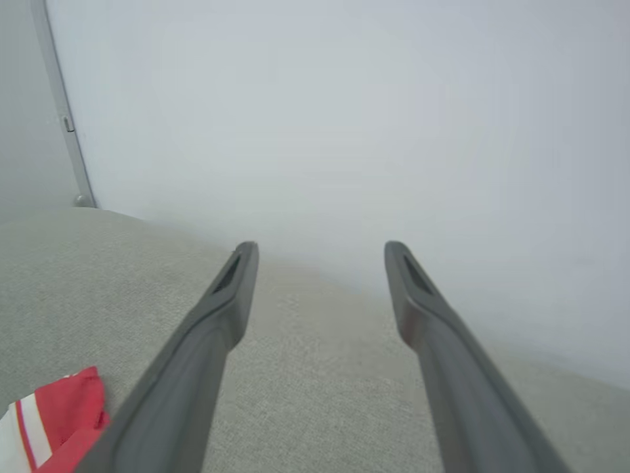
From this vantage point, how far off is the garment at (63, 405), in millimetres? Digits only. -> 240
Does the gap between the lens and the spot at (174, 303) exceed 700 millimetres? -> No.
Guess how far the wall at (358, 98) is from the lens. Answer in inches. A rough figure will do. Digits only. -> 20
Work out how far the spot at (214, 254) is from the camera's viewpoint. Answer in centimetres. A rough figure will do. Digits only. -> 51
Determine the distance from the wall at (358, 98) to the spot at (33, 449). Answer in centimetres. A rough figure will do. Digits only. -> 54
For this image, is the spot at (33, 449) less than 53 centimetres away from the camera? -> Yes.
